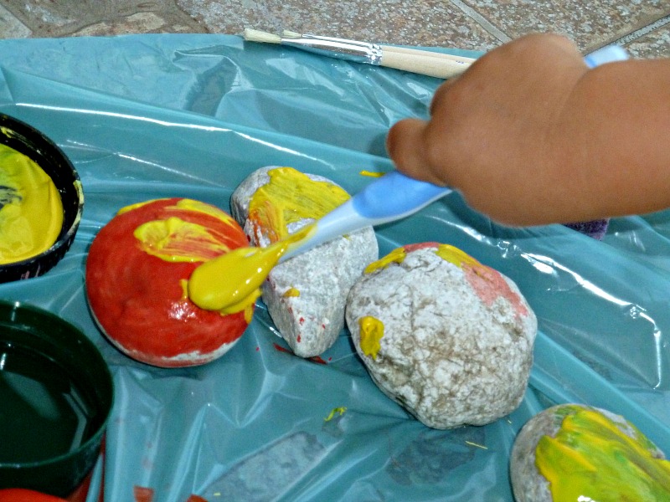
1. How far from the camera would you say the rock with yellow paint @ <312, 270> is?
About 44.3 cm.
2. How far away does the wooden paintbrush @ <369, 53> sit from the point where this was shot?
Around 55.4 cm.
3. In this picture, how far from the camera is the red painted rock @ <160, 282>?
40.9 cm from the camera.
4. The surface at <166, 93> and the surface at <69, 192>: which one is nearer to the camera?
the surface at <69, 192>
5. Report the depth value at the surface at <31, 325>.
I'd say 39.4 cm.
